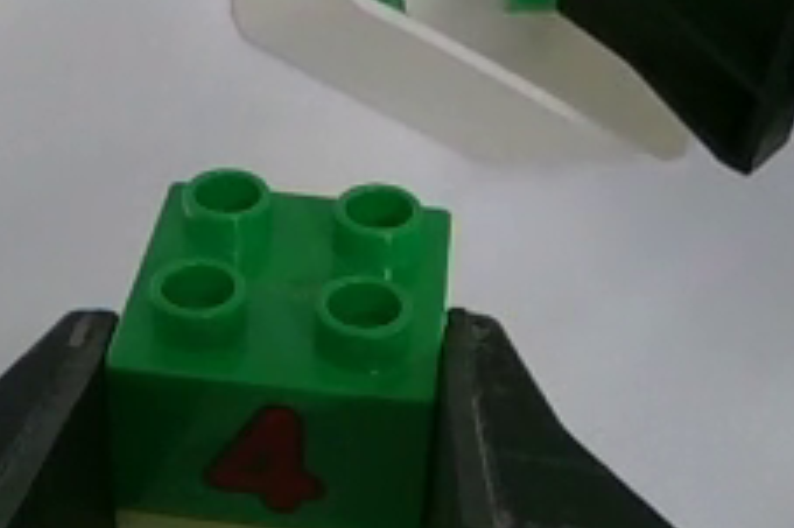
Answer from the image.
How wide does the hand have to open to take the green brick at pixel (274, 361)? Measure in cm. My estimate is 3.1 centimeters.
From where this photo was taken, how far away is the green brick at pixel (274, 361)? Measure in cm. 13.0 centimeters, roughly.
